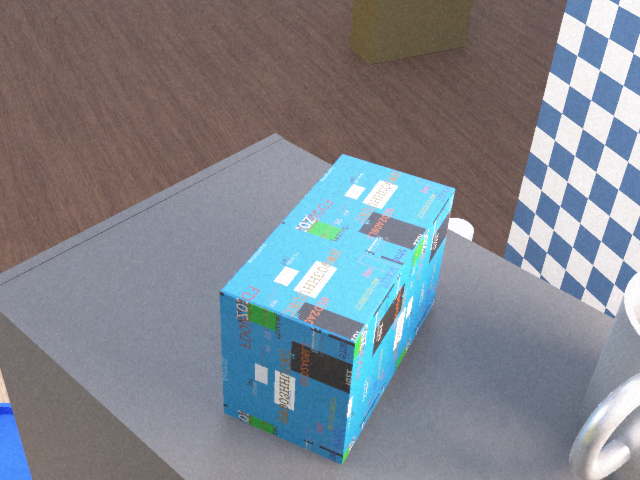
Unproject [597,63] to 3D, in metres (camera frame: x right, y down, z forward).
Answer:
(0.311, -0.198, 0.922)

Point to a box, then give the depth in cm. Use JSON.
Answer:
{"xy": [332, 304], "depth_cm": 32.5}

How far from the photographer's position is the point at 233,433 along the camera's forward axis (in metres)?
0.368

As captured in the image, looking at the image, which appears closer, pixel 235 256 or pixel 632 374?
pixel 632 374

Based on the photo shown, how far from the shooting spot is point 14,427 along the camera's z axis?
0.805 m

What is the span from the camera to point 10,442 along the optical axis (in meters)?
0.791

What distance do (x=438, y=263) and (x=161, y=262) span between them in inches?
6.04

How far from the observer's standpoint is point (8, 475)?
76.2 cm

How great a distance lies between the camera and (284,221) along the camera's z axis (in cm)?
36.6

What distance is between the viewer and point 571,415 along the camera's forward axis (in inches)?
15.19

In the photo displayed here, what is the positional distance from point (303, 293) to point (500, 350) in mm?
136

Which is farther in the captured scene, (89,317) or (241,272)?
(89,317)

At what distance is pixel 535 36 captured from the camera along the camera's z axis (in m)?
3.022

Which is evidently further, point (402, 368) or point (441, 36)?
point (441, 36)

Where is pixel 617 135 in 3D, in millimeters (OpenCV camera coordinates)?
(333, -117, 921)

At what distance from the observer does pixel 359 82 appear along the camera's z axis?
267.8 cm

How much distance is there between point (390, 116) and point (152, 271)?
6.978 feet

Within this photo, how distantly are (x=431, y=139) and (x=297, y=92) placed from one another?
0.471 m
